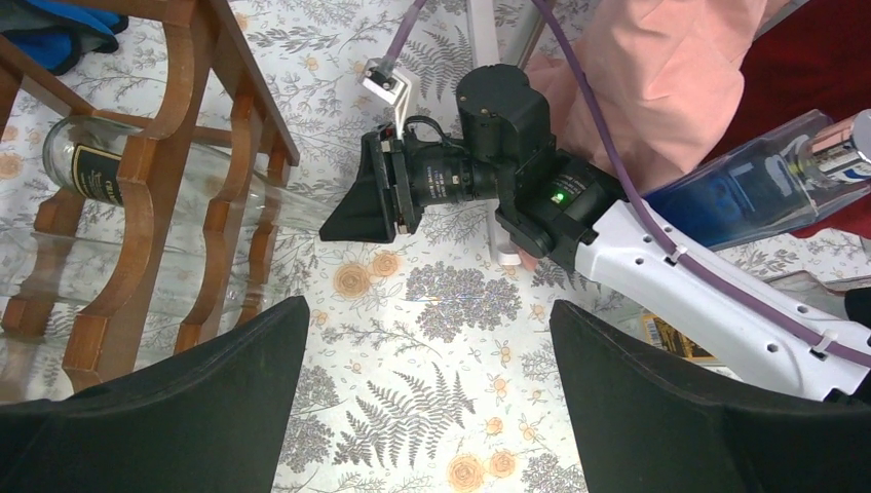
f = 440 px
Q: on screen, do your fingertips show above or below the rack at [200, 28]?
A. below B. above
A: A. below
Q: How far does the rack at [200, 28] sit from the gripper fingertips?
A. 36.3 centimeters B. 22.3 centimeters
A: B. 22.3 centimeters
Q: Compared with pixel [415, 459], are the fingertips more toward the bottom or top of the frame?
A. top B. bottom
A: A. top
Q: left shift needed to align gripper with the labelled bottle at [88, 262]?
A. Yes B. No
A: A. Yes
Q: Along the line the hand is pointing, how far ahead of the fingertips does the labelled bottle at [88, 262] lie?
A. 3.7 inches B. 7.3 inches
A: B. 7.3 inches
